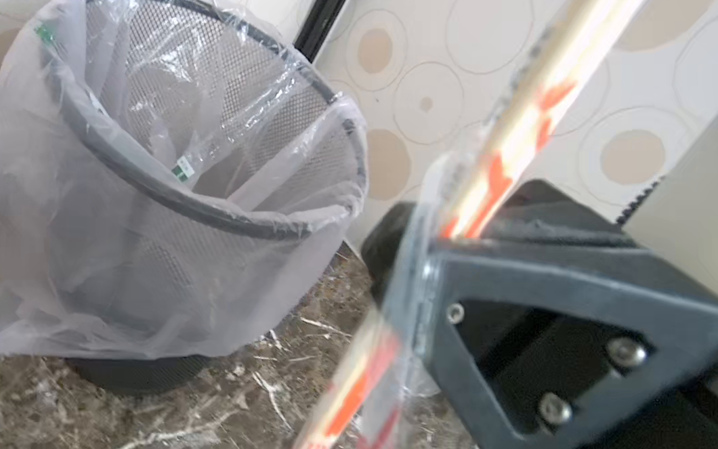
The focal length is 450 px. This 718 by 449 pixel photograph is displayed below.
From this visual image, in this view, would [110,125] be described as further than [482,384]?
Yes

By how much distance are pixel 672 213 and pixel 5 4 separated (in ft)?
1.694

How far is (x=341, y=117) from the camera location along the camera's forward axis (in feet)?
1.277

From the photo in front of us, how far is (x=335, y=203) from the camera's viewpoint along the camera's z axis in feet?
1.052

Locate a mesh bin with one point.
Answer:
(175, 151)

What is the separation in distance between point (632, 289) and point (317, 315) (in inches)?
20.50

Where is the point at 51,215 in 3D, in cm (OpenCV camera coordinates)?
(-17.6, -0.6, 23.2)

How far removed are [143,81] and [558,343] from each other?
0.370 m

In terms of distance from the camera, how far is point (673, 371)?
0.126 metres

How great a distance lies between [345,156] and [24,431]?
1.134ft

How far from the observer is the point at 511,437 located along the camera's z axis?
126 millimetres

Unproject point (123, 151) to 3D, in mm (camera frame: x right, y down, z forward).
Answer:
(-120, -36, 217)

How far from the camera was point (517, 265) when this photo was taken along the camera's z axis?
0.342 ft

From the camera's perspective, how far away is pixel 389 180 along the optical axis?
0.770m

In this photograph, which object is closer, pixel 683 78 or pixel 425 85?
pixel 683 78

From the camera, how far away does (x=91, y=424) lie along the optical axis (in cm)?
35.7

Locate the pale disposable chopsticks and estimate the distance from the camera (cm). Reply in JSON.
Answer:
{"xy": [599, 30], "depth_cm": 8.9}

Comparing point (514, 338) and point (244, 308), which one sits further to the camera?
point (244, 308)

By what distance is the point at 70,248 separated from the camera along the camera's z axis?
0.785 ft
